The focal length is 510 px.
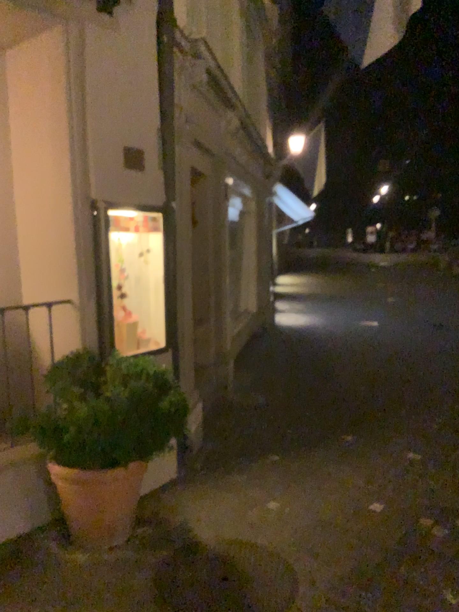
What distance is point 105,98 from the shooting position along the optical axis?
3.14m

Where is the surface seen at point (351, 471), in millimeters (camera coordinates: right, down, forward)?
(934, 1304, 3910)

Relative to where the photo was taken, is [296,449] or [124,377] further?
[296,449]

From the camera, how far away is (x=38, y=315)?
3.37 metres

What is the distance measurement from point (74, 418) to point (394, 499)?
2246 mm

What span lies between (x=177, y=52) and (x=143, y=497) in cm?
303

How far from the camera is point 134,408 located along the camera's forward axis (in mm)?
2541

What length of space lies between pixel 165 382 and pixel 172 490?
1.16m

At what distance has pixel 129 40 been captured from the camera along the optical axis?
127 inches

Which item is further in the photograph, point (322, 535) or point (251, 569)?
point (322, 535)

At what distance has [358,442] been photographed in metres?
4.50

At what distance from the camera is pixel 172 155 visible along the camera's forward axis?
11.6 feet

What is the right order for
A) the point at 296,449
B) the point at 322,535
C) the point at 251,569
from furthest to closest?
the point at 296,449 → the point at 322,535 → the point at 251,569

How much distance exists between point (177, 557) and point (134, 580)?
0.93ft

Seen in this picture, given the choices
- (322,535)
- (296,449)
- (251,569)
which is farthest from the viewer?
(296,449)

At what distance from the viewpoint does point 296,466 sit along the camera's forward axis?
13.1ft

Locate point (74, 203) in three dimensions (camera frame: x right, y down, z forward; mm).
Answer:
(-923, -574, 3076)

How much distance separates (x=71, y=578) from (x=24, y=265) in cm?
193

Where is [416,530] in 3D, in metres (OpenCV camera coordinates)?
(1.11, 1.38, 3.06)

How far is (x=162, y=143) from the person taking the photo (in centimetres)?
345

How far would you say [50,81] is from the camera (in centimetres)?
313

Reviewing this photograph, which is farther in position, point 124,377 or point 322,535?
point 322,535

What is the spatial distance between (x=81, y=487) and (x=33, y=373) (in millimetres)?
1067
